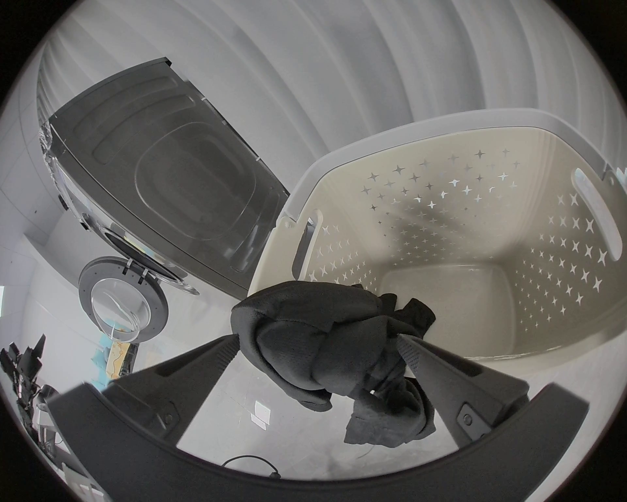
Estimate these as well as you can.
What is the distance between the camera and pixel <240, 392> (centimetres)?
The camera is 48.6 centimetres from pixel <240, 392>.

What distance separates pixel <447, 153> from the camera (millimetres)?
Pixel <447, 153> sits about 175 millimetres away.

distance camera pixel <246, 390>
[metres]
0.477 metres or so.

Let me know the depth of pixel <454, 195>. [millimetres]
Looks like 217 millimetres.

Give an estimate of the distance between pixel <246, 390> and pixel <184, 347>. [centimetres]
It comes to 76.0 centimetres.

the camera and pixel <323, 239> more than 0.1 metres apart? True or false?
True

